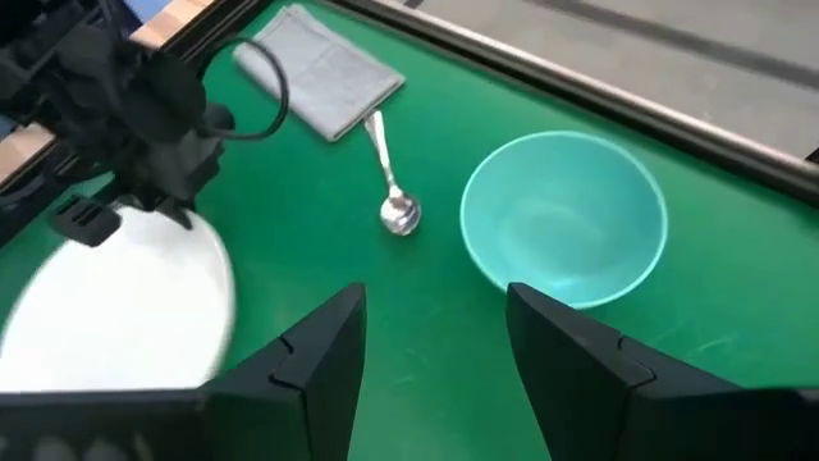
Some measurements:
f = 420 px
Question: Tell me the sideways distance I'd have to cover to line up with the spoon at x=399, y=206. Use centimetres. Positive means left.
Answer: +1.9

Question: Tell me the sideways distance I'd have to cover to line up with the bowl at x=564, y=215. Use centimetres. Count left as positive.
Answer: -12.6

Question: Tell me the sideways distance I'd have to cover to line up with the grey cloth at x=339, y=81. Use centimetres. Count left as positive.
Answer: +9.2

Question: How far ahead of the fingertips is the bowl at x=564, y=215, measured along the gripper's pointing direction in centimetres?
Answer: 25.1

Question: how far ahead along the gripper direction is the grey cloth at x=339, y=81
Use centimetres.
Answer: 42.5

Question: How deep is the spoon at x=399, y=206 relative to the fingertips, in the gripper's pointing direction in centimetres?
Answer: 29.0

